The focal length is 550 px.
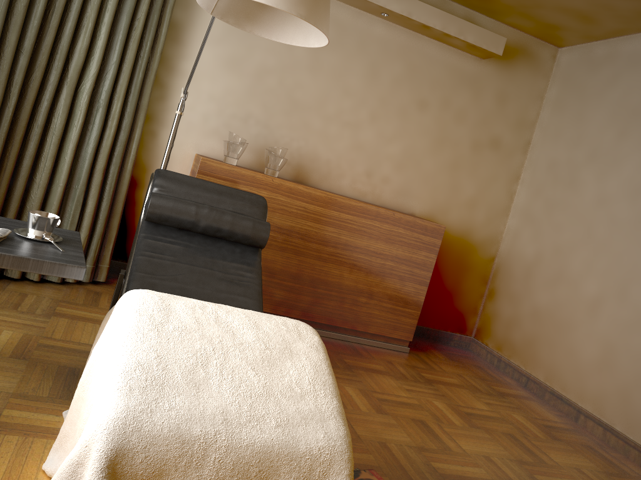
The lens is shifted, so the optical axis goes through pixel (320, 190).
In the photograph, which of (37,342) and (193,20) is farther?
(193,20)

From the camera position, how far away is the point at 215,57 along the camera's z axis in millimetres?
3574

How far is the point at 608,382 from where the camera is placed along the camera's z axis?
3167 millimetres

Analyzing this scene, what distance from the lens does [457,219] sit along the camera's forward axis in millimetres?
4232

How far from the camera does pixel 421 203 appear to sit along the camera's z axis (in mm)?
4125

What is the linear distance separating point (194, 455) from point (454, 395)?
2.28 m

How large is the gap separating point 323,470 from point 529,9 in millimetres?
3422

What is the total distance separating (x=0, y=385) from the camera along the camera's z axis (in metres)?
1.86

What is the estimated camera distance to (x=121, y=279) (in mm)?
2366

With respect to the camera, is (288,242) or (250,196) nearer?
(250,196)

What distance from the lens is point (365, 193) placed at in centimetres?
398

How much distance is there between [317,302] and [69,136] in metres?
1.73

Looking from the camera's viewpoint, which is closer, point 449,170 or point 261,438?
point 261,438

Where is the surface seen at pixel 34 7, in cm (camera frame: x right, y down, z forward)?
(-133, -85, 257)

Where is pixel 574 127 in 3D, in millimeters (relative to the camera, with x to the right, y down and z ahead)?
(1820, -448, 3953)

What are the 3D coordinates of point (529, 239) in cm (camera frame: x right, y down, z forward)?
(154, 37, 409)

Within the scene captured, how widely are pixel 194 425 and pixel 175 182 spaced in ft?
5.08

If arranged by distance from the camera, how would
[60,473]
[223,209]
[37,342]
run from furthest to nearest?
[223,209] → [37,342] → [60,473]

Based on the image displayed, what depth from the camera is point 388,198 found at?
4.04 meters

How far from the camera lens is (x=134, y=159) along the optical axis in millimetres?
3273

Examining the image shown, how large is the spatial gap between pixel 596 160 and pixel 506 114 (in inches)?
31.6

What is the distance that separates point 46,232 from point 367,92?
2.57 m

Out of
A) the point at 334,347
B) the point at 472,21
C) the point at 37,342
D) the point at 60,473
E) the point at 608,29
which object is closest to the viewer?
the point at 60,473
